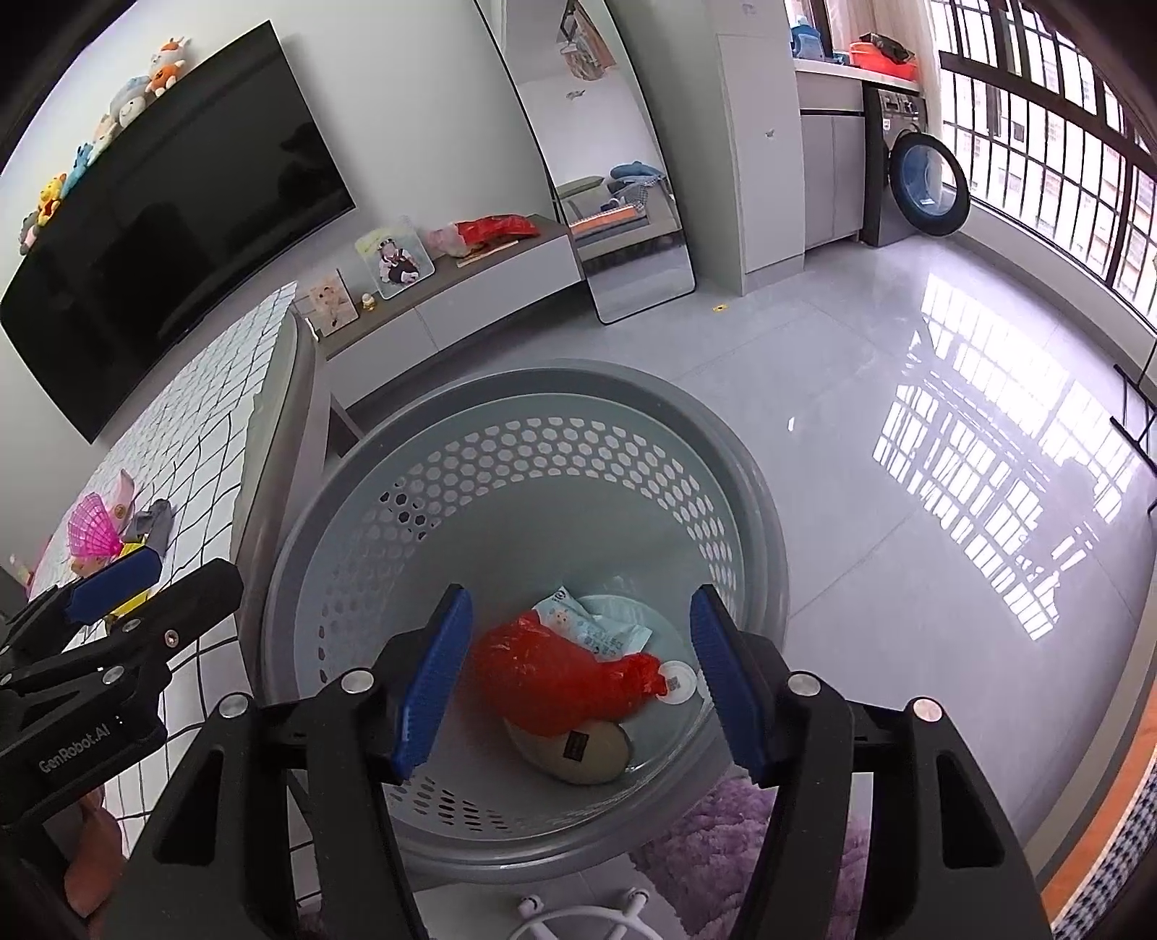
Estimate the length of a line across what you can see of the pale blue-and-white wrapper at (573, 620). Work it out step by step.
True size ≈ 10.5 cm
Opposite edges: (537, 603), (639, 651)
Size in the image = √((639 − 537)² + (651 − 603)²) = 113 px
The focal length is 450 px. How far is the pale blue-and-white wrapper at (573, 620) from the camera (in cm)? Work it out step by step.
Depth = focal length × true size / size in the image = 450 × 10.5 / 113 = 41.8 cm
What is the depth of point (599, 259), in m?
1.37
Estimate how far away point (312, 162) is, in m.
0.87
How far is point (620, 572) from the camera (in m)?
0.37
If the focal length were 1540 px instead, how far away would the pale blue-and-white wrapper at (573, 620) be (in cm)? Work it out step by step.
Depth = focal length × true size / size in the image = 1540 × 10.5 / 113 = 143.1 cm
